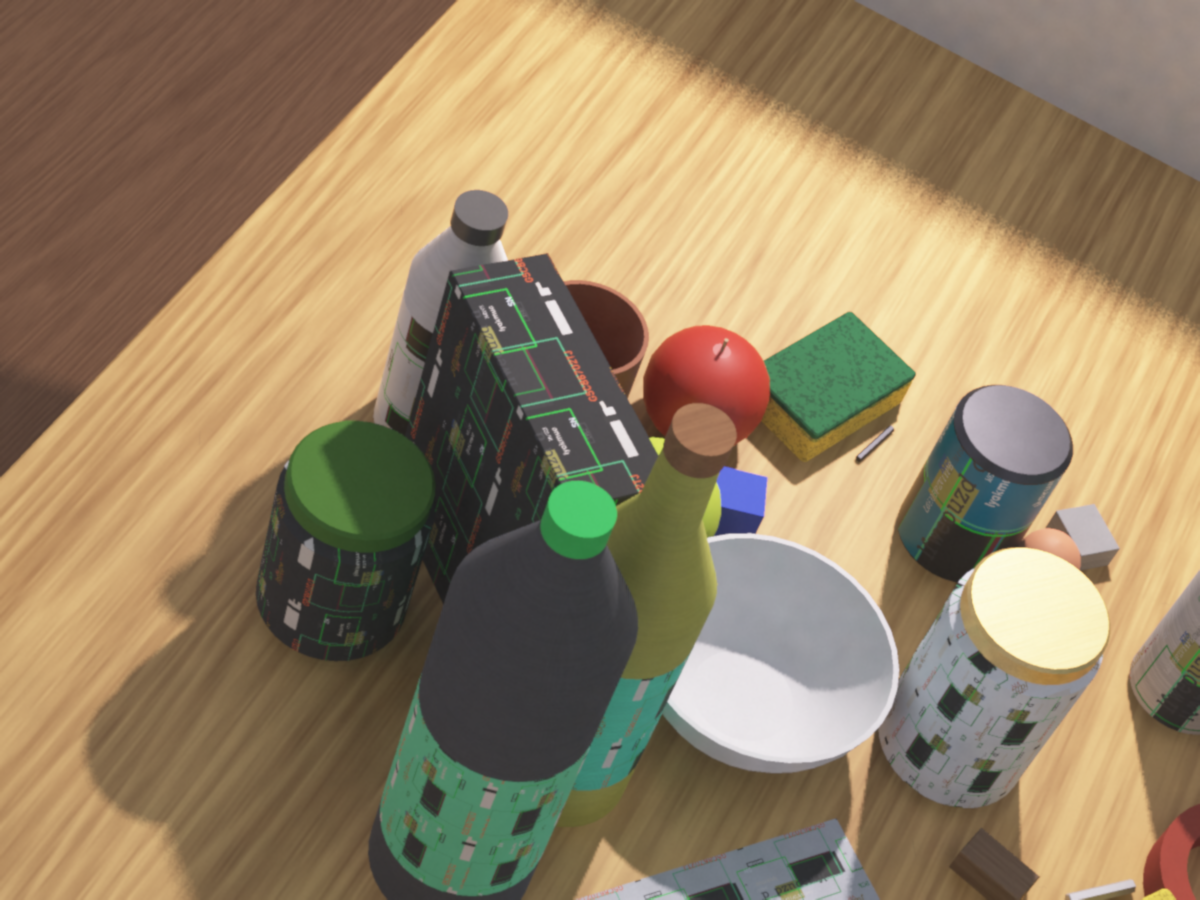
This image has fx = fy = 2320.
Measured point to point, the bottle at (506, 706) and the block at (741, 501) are 0.4 m apart.
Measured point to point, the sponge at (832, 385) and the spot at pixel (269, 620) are 0.4 m apart.
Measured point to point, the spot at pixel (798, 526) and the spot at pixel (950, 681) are 0.2 m apart.
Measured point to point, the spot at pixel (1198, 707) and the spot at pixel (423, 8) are 1.8 m apart.
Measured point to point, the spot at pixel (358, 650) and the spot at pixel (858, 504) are 0.3 m apart.
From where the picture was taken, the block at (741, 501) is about 1.4 m away.
